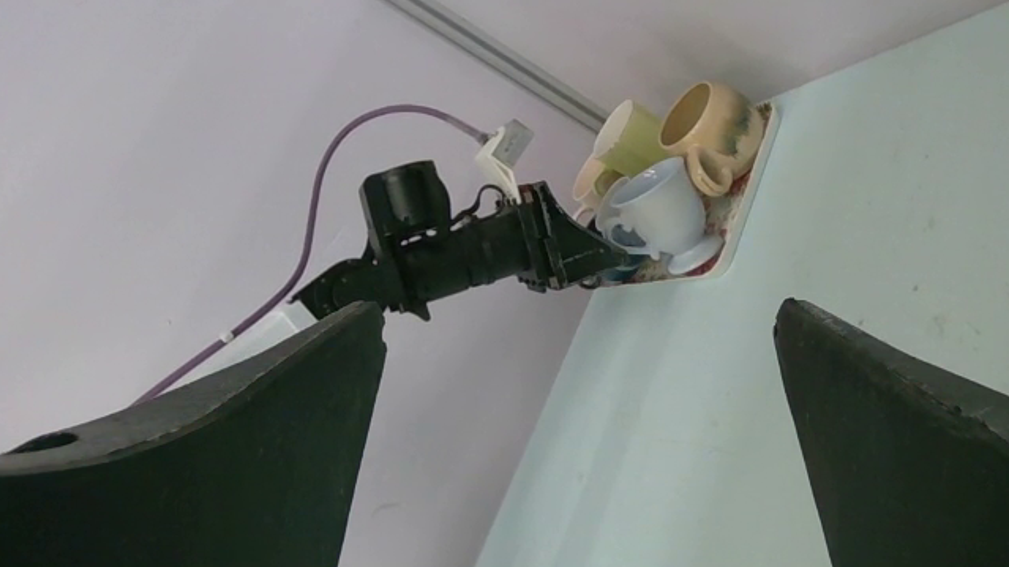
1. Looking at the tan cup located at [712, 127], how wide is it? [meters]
0.111 meters
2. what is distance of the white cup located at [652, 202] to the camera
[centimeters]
68.5 centimeters
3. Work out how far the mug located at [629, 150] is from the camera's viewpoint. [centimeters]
79.5 centimeters
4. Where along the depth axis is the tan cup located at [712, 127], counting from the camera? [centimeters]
68.9 centimeters
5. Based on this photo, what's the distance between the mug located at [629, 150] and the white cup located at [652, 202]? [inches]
5.1 inches
